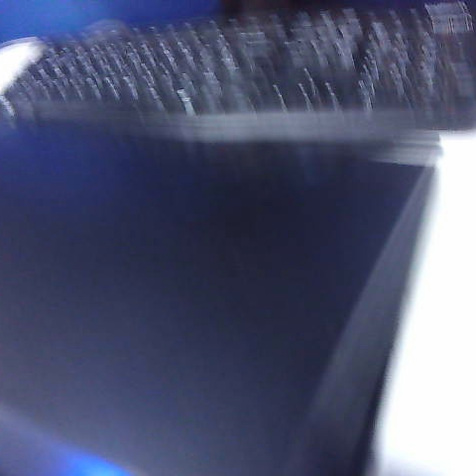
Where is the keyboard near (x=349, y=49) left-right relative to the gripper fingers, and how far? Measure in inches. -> right: 3.9 inches
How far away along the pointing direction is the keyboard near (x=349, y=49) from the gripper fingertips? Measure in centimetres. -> about 33.1 centimetres
